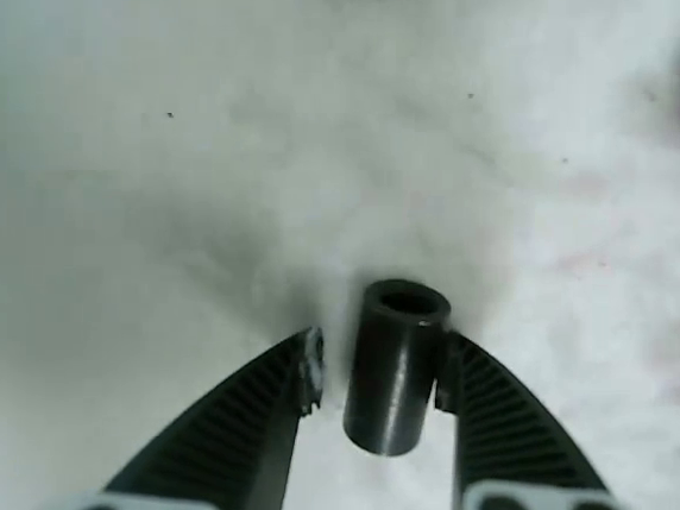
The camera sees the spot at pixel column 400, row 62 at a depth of 0.11 m.
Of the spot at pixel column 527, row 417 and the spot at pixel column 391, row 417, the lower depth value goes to the spot at pixel column 527, row 417.
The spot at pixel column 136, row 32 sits 0.11 m from the camera.
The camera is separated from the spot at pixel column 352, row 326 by 0.14 m.
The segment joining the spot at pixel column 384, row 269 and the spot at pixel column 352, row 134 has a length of 0.03 m.
